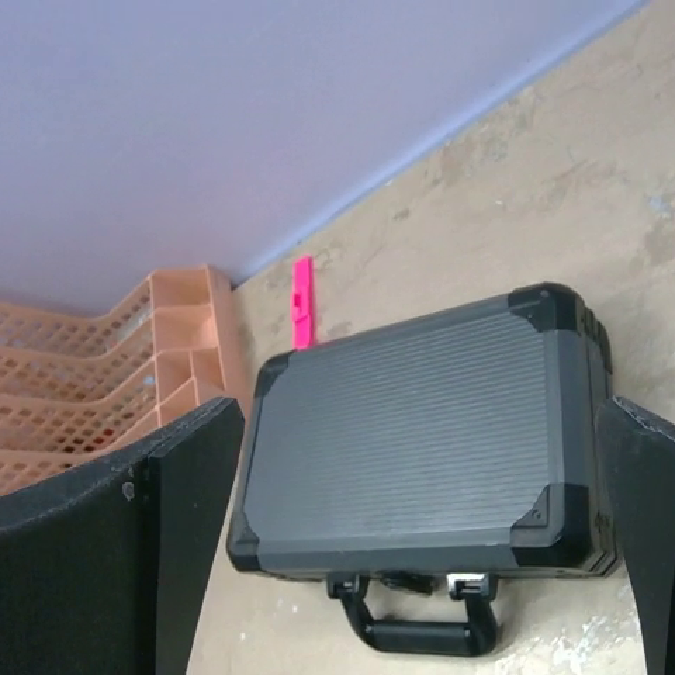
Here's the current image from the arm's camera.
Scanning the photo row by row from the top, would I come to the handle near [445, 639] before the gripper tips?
no
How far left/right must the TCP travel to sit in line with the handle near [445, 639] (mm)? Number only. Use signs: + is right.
17
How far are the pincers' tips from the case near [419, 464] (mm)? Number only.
319
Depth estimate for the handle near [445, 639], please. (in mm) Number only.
471
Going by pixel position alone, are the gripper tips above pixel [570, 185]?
no
